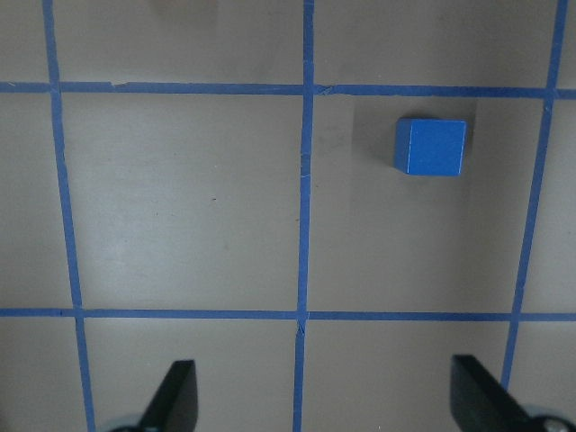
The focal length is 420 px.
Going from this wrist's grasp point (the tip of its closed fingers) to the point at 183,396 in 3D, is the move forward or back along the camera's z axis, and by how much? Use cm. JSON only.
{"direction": "back", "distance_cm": 3.2}

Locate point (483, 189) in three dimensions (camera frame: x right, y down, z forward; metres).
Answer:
(0.201, -0.028, 0.433)

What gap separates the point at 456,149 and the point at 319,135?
5.08 inches

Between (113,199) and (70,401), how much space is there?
25.4 centimetres

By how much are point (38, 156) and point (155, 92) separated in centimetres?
13.8

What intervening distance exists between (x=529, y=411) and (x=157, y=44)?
58.0 centimetres

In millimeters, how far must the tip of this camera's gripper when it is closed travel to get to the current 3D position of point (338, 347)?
330

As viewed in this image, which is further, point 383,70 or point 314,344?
point 314,344

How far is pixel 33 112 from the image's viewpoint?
0.412 m

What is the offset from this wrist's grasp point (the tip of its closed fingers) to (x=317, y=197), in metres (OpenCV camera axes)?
(0.017, -0.077, 0.274)

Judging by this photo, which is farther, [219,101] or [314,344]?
[314,344]

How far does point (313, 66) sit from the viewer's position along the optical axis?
40.4 cm

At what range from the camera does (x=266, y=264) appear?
1.479 feet

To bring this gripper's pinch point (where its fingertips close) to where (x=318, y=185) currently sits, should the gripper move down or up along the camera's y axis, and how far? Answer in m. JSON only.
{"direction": "up", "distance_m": 0.089}

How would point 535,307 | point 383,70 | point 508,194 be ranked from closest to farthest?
point 383,70
point 508,194
point 535,307

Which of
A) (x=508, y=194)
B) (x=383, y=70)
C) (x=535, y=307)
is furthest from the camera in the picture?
(x=535, y=307)

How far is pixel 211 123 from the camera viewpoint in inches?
16.37

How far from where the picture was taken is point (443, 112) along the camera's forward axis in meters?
0.415

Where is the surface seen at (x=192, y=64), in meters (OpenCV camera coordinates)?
(-0.094, -0.146, 0.402)

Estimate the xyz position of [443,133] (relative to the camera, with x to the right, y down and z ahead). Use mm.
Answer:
(135, -73, 369)

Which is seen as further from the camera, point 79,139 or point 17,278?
point 17,278

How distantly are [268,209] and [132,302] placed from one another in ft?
0.602

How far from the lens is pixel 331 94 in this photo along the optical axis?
0.410m

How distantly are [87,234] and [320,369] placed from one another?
29.7 centimetres

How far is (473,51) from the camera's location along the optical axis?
40.2 cm

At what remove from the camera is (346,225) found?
441 millimetres

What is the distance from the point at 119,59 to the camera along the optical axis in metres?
0.401
